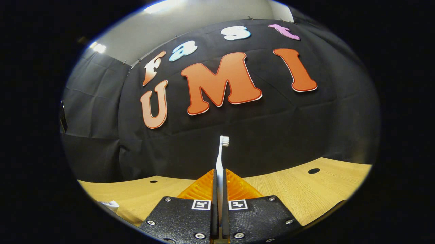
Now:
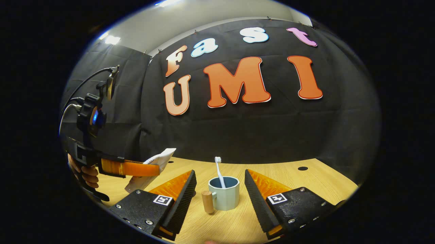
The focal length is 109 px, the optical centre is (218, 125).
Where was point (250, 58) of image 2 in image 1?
[233, 53]
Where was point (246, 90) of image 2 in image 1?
[231, 89]
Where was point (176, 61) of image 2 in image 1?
[154, 68]
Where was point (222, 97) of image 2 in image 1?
[203, 100]
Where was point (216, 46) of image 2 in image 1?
[195, 47]
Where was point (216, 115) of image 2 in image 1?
[200, 123]
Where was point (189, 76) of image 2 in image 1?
[165, 81]
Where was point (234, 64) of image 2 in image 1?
[215, 62]
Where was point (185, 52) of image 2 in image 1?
[163, 58]
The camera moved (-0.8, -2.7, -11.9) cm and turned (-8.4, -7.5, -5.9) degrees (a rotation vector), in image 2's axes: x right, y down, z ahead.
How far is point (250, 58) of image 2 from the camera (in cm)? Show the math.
In image 1: (233, 53)
Lens distortion: too large to triangulate
Depth ≈ 47.0 cm
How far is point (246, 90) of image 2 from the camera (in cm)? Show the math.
In image 1: (231, 89)
Lens distortion: too large to triangulate
Depth ≈ 52.7 cm
